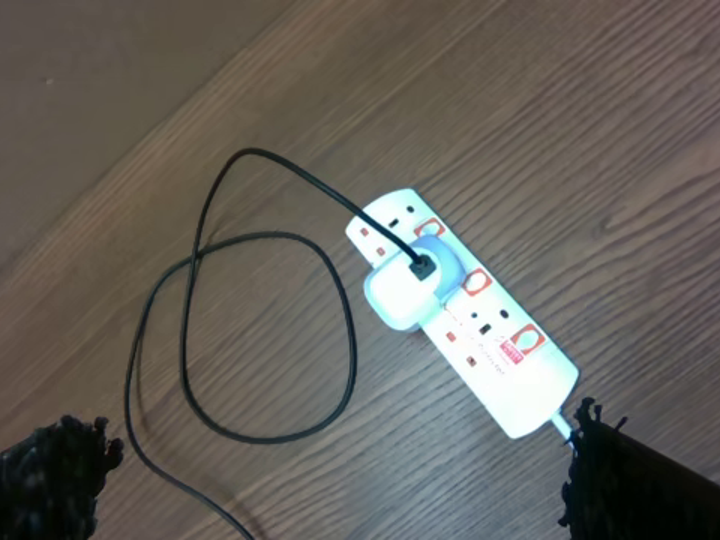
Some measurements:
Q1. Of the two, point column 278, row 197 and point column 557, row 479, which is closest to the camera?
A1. Point column 557, row 479

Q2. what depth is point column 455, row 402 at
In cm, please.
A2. 37.4 centimetres

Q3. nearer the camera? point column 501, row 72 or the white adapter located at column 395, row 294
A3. The white adapter located at column 395, row 294

